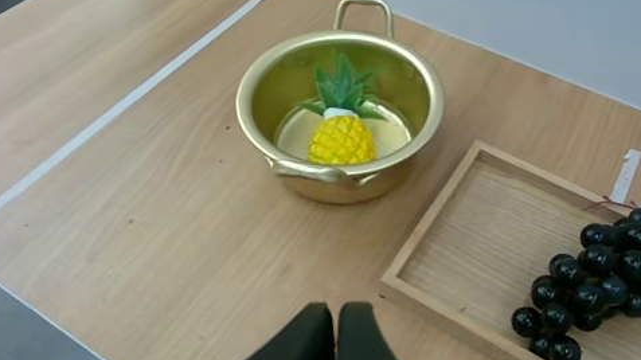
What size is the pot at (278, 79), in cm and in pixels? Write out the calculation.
True size ≈ 16.0 cm
Edges: (293, 37), (397, 183)
Size in pixels = sqrt((397 - 293)^2 + (183 - 37)^2) = 179 px
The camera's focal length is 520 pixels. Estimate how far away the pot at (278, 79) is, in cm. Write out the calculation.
Distance from the camera = focal length * true size / size in pixels = 520 * 16.0 / 179 = 46.5 cm
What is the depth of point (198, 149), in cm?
46.9
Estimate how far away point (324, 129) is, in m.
0.42
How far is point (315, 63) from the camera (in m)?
0.47
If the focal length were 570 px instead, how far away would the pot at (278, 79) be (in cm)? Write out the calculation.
Distance from the camera = focal length * true size / size in pixels = 570 * 16.0 / 179 = 50.9 cm
